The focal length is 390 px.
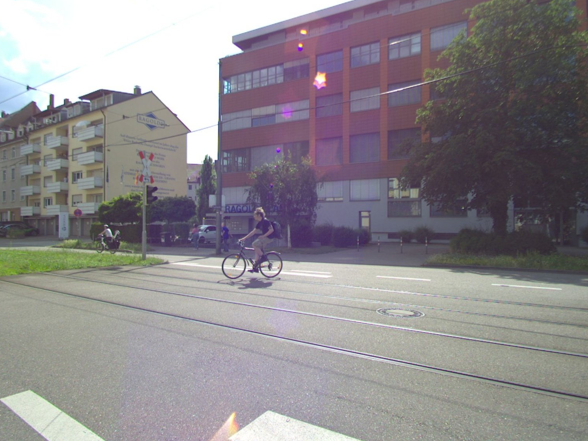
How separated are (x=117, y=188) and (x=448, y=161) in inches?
1435

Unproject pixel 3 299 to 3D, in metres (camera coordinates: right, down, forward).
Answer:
(-5.91, 1.56, 7.46)

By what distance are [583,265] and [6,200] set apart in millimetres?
69713

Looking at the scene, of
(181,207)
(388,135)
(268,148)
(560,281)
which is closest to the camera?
(560,281)

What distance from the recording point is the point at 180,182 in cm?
5210

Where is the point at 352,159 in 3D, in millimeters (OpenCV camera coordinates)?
(5583, -5771, 38425)

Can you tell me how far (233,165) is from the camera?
46.3m

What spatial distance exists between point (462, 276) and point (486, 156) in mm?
10875

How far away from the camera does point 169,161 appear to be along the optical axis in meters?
50.6

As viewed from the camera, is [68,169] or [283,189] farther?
[68,169]

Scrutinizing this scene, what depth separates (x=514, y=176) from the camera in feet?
72.0

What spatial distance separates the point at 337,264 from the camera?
1727 centimetres

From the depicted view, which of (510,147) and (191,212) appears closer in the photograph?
(510,147)

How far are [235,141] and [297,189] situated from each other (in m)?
23.9

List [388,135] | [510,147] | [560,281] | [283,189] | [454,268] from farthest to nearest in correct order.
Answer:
[388,135] → [283,189] → [510,147] → [454,268] → [560,281]

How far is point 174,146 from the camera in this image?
51373 mm

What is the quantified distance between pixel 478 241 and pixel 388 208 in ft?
48.3

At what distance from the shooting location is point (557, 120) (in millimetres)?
18632

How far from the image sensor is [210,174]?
6108 cm

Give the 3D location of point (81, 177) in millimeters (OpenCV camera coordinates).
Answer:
(-25770, -5073, 45388)

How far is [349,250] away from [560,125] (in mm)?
12739

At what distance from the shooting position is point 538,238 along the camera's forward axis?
20.9m

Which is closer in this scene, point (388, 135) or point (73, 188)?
point (388, 135)
